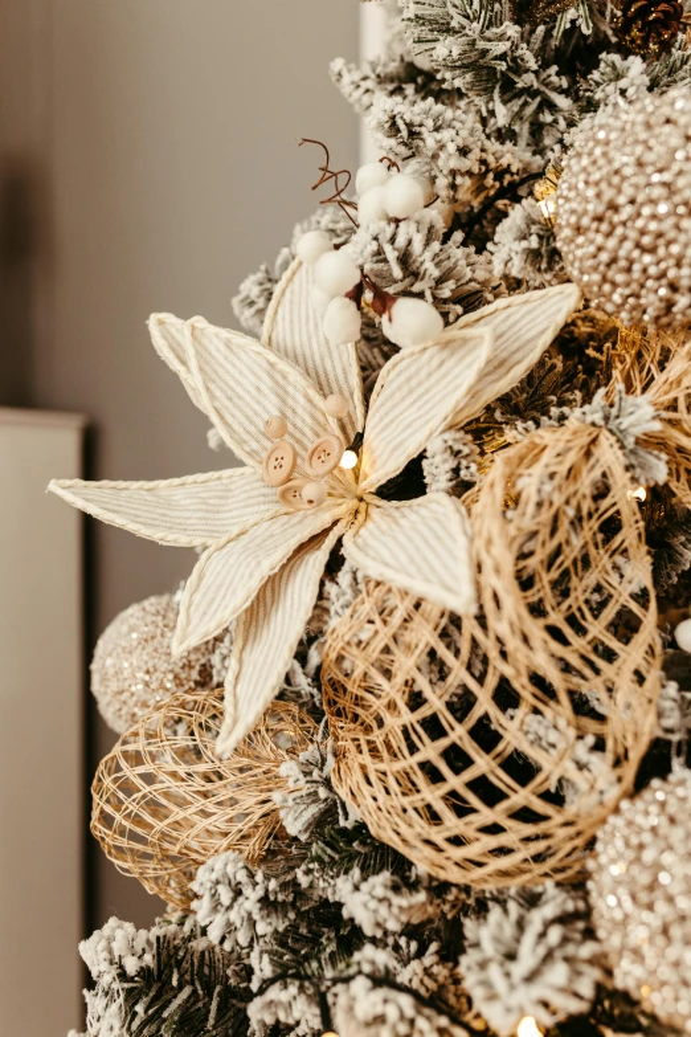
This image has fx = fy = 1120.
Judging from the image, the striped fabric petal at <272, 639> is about 5 in long.
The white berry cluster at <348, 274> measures 3 in across.
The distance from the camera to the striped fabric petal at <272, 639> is 20 in.
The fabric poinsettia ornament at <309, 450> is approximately 10 in in width.
